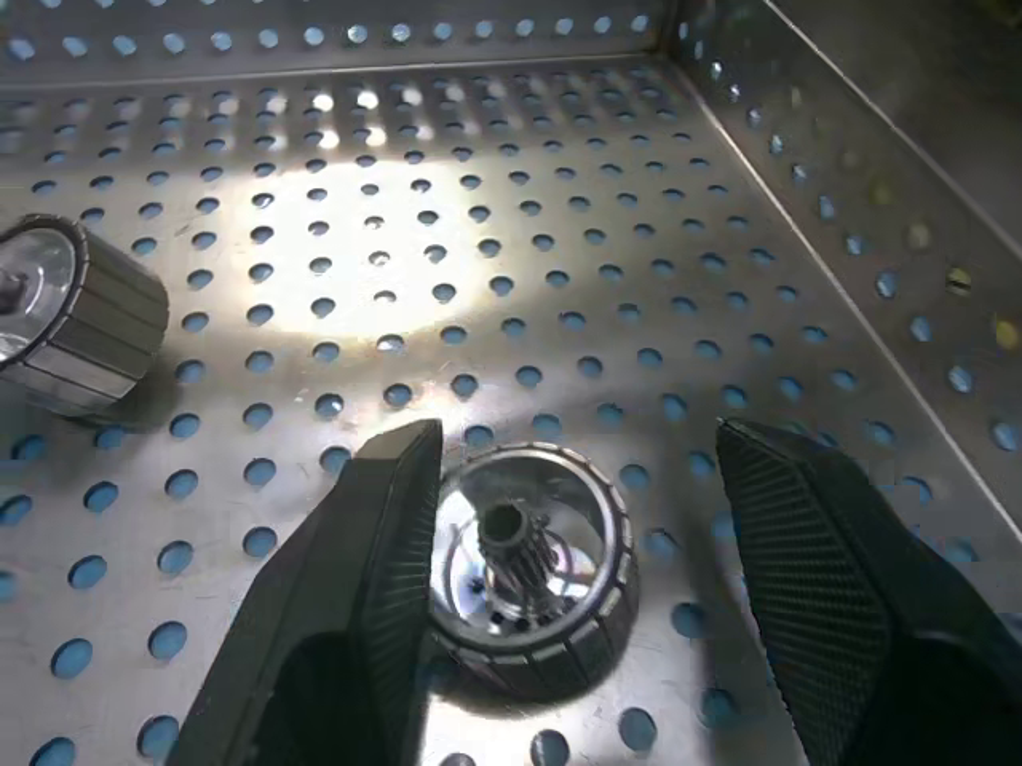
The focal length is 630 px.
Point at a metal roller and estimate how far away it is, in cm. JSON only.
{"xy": [83, 311], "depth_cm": 11.7}
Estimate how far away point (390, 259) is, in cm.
16.7
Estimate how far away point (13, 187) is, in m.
0.176
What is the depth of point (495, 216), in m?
0.180
